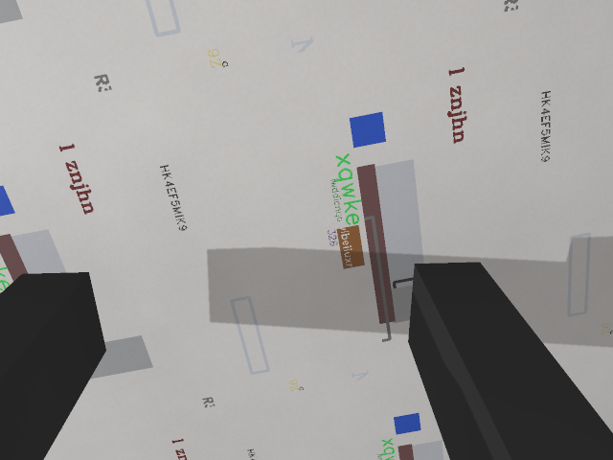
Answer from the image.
The spot at pixel (476, 6) — depth in centimetres?

10 cm

Depth reading at the spot at pixel (399, 197) in centimetres?

11 cm

For my depth test, please say which of the spot at pixel (280, 43) and the spot at pixel (195, 356) is the farther object.

the spot at pixel (195, 356)

For this image, is the spot at pixel (195, 322) less than 6 cm away from the camera?

no

